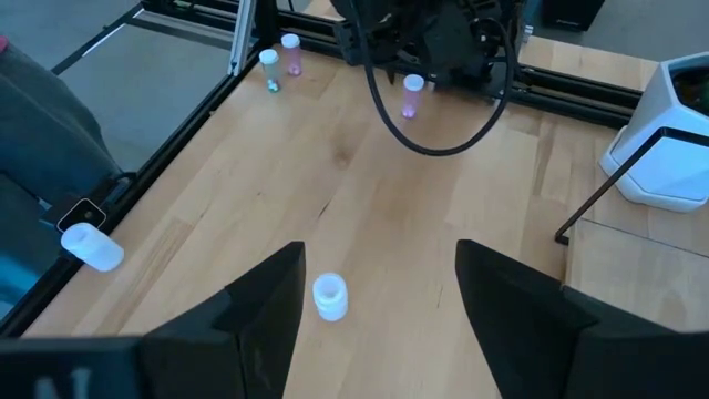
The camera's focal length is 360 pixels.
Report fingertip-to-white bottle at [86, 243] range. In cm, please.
39.5 centimeters.
